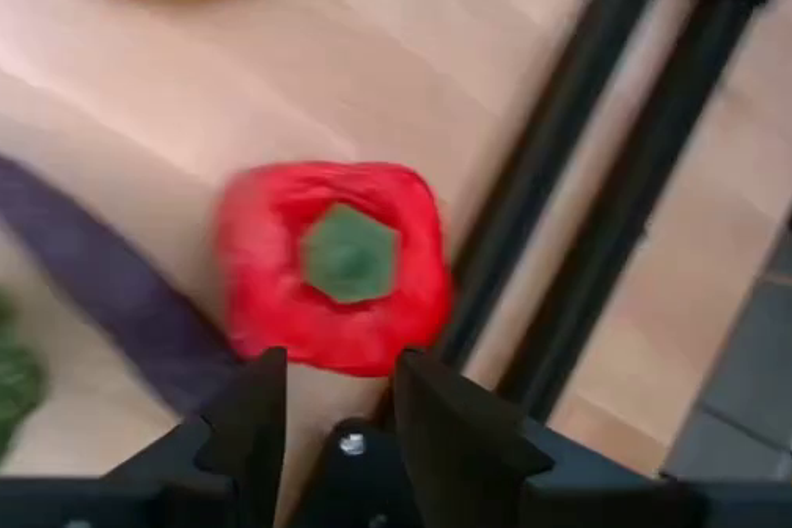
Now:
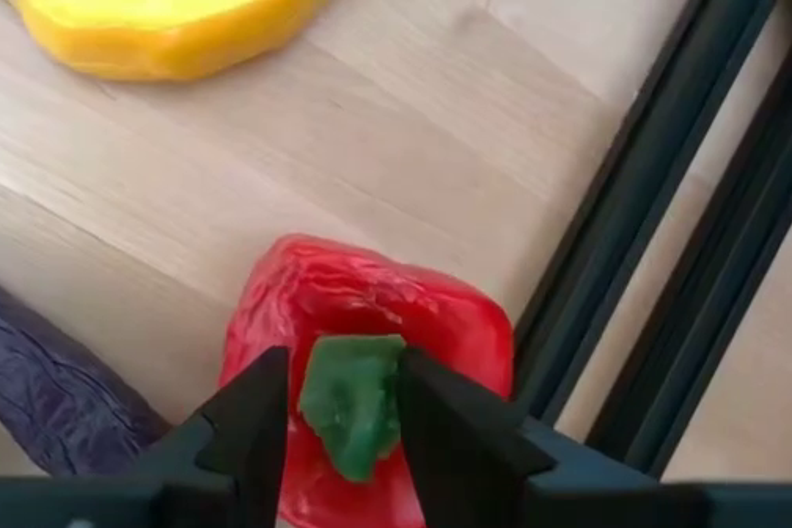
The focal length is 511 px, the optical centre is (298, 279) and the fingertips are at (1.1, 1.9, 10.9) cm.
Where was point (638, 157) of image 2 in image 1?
[571, 82]
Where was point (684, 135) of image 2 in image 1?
[612, 59]
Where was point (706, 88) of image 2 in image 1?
[631, 17]
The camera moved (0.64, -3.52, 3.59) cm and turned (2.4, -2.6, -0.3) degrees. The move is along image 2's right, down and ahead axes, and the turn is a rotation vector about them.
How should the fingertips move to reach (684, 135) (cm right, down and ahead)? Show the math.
Same point in image 1: (612, 59)
Lens distortion: small
Corrected for the turn = (612, 59) rotated by (-2.4, 2.6, 0.3) degrees = (640, 80)
Parallax in y = 80 - 135 = -55 px
Pixels from centre = 80 - 279 = -199 px
Depth = (focal length × move down - pixels from centre × move ahead) / parallax = (511 × (-3.52) - (-199) × 3.59) / (-55) = (-1798.72 - (-714.41)) / (-55) = -1084.31 / (-55) = 19.7 cm
Right of the camera ≈ 15.1 cm
Down from the camera ≈ -5.6 cm
From the fingertips = (right, down, depth) - fingertips = (15.1, -5.6, 19.7) - (1.1, 1.9, 10.9) = (14.0, -7.5, 8.8) cm
Between the fingers? no
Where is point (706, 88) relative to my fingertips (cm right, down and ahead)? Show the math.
Same point in image 1: (631, 17)
Lens distortion: small
Corrected for the turn = (631, 17) rotated by (-2.4, 2.6, 0.3) degrees = (659, 38)
Parallax in y = 38 - 88 = -50 px
Pixels from centre = 38 - 279 = -241 px
Depth = (focal length × move down - pixels from centre × move ahead) / parallax = (511 × (-3.52) - (-241) × 3.59) / (-50) = (-1798.72 - (-865.19)) / (-50) = -933.53 / (-50) = 18.7 cm
Right of the camera ≈ 15.2 cm
Down from the camera ≈ -7.1 cm
From the fingertips = (right, down, depth) - fingertips = (15.2, -7.1, 18.7) - (1.1, 1.9, 10.9) = (14.1, -9.0, 7.8) cm
Between the fingers? no
